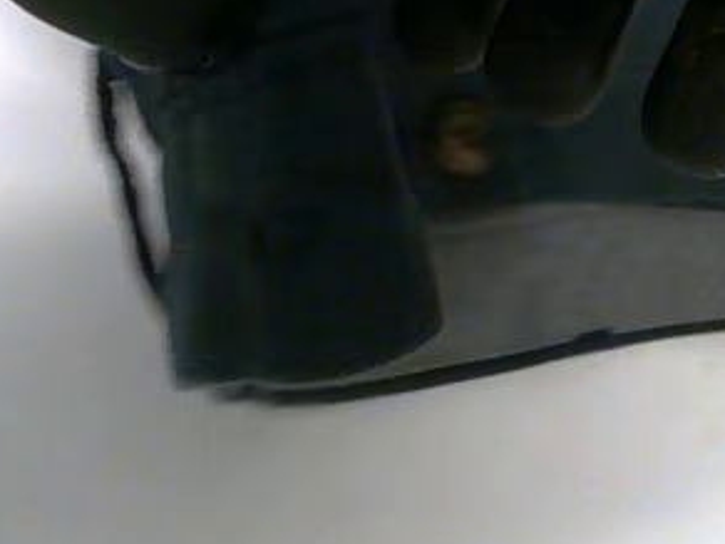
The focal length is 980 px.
depth at the spot at pixel x=470, y=319 ... 230 millimetres.
3D distance between the spot at pixel x=408, y=396 and the spot at pixel x=470, y=319 ... 23 millimetres.
the spot at pixel x=26, y=537 z distance from camera ... 200 millimetres.
